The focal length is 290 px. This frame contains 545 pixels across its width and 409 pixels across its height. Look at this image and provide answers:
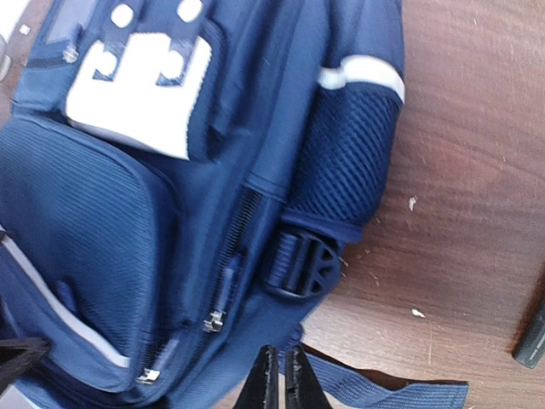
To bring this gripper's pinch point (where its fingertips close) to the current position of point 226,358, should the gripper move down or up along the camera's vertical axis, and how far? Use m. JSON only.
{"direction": "down", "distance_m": 0.020}

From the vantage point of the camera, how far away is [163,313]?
12.2cm

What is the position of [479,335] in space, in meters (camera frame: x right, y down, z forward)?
(0.134, 0.088, 0.144)

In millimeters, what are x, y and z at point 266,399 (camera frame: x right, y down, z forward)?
(-3, 50, 62)

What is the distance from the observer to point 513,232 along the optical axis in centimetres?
14.6

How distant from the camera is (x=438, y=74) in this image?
6.54 inches

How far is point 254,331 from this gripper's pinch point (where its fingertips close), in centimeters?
3.5

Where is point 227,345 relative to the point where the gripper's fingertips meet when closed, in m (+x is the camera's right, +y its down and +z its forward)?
(-0.025, 0.014, 0.035)

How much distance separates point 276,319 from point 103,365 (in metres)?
0.104

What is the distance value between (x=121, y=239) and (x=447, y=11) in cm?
27.2

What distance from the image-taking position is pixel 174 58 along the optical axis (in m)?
0.129

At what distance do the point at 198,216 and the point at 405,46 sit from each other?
0.180m

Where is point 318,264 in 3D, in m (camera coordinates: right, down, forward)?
(0.018, 0.027, 0.121)

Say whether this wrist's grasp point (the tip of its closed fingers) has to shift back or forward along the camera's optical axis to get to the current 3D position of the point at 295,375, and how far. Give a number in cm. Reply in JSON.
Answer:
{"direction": "back", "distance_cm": 2.0}

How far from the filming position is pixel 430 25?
0.169 m

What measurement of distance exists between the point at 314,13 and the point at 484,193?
0.488ft

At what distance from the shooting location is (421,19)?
0.171 metres

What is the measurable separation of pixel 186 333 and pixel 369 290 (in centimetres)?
10.7

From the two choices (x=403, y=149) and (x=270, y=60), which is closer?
(x=270, y=60)

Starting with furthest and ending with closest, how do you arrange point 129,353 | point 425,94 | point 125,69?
point 425,94, point 125,69, point 129,353

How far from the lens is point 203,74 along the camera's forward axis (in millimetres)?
121

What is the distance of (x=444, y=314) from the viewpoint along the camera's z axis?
5.97 inches

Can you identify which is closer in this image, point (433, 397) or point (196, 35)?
point (196, 35)

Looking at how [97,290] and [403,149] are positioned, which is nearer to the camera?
[97,290]

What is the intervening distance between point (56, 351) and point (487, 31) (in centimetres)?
39.3

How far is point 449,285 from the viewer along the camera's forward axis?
15.3 centimetres

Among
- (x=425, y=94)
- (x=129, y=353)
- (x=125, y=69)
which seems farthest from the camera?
(x=425, y=94)
